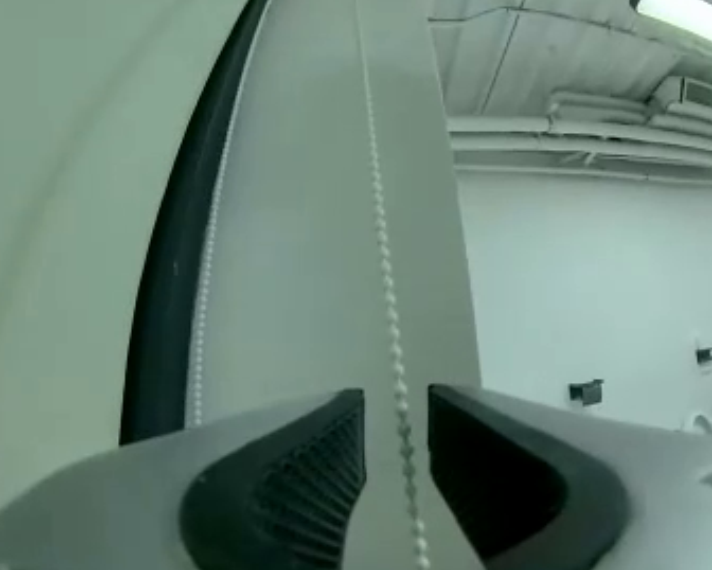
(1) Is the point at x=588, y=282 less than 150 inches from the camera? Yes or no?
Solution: yes
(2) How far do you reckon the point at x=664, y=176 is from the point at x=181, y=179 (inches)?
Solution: Looks like 117.8 inches.
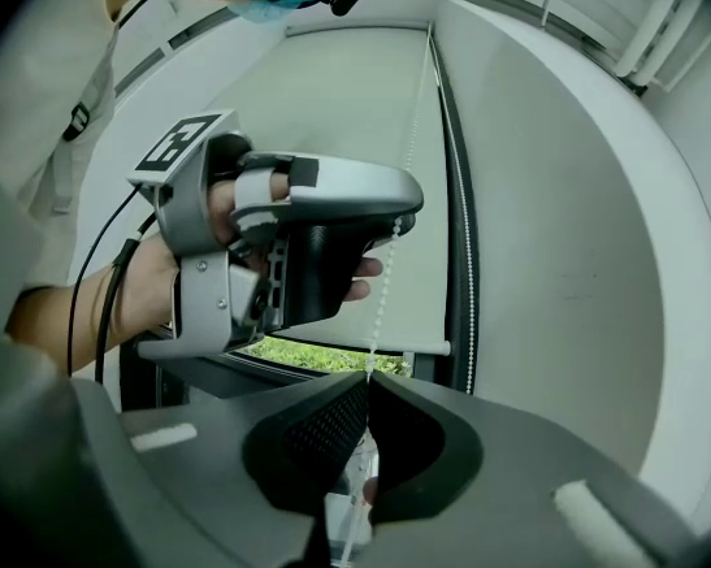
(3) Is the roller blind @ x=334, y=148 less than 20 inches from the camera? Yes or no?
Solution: yes
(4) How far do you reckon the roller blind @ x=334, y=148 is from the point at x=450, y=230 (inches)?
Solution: Looks like 11.0 inches.
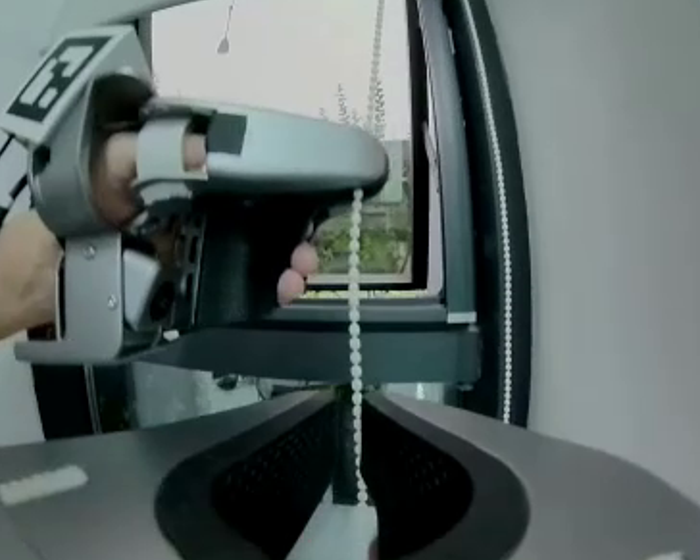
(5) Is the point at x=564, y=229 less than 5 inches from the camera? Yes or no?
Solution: no
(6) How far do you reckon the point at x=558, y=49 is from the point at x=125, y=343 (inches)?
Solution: Looks like 13.6 inches.
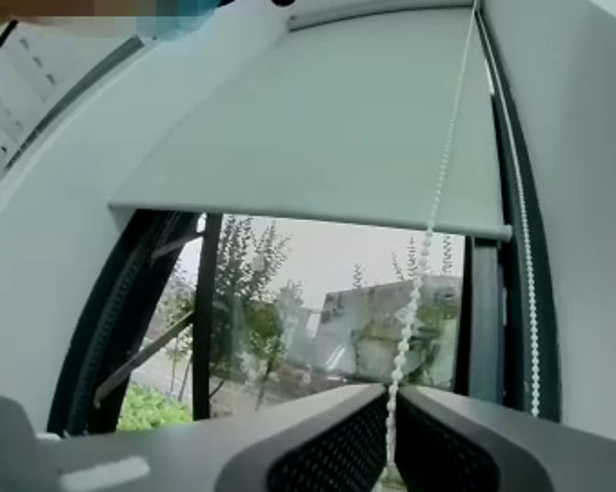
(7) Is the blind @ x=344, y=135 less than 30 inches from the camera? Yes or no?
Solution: yes
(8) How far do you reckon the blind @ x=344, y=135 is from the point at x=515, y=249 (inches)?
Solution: Looks like 12.8 inches.
